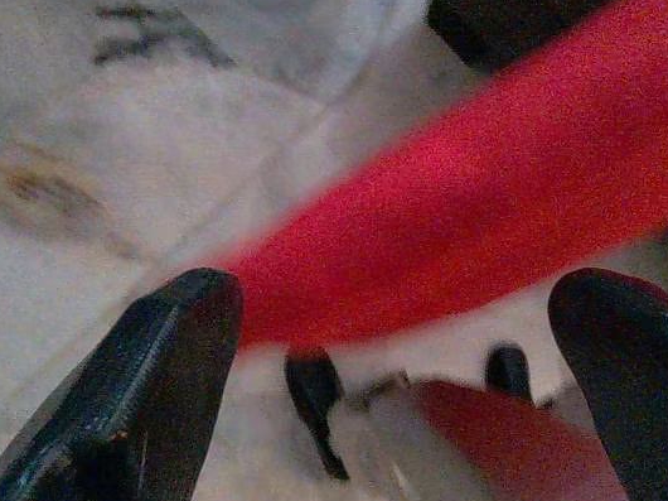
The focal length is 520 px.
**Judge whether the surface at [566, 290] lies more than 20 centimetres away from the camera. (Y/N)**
N

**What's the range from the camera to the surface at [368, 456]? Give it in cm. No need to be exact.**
43 centimetres from the camera.

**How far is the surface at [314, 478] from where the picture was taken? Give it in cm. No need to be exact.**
66 centimetres, roughly.

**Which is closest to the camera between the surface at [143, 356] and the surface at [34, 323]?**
It looks like the surface at [143, 356] is nearer.

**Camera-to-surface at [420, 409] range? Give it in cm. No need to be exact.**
It's 31 centimetres away.

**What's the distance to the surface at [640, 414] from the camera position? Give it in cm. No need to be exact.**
7 centimetres, roughly.

